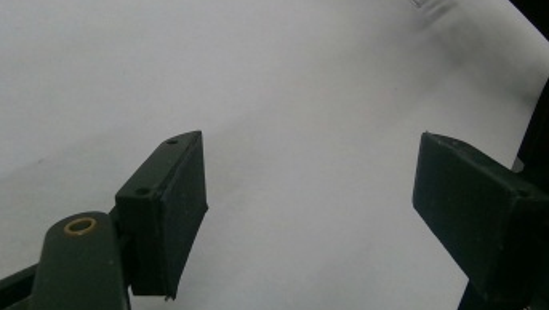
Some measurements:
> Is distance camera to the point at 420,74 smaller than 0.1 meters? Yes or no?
No.
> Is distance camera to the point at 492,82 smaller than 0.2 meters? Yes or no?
No.
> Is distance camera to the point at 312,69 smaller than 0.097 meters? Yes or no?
No.
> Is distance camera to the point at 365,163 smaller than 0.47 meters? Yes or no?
Yes.
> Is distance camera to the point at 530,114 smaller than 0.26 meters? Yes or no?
No.
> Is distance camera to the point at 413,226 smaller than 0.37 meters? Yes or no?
Yes.
